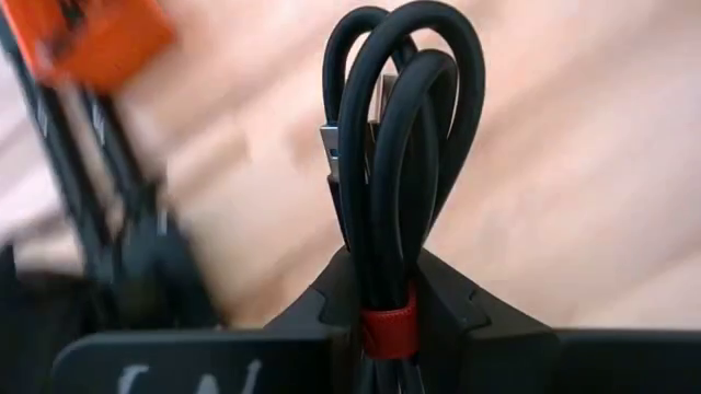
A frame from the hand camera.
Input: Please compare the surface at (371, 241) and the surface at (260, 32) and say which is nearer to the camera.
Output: surface at (371, 241)
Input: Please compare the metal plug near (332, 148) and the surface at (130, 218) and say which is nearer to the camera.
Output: metal plug near (332, 148)
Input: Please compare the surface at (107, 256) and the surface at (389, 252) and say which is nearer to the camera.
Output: surface at (389, 252)
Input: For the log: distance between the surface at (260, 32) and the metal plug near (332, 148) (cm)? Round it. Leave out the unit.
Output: 28
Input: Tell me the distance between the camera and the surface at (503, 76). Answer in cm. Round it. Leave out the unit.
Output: 26
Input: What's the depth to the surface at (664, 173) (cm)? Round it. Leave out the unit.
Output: 22
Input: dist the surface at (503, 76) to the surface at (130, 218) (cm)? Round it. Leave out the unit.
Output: 32
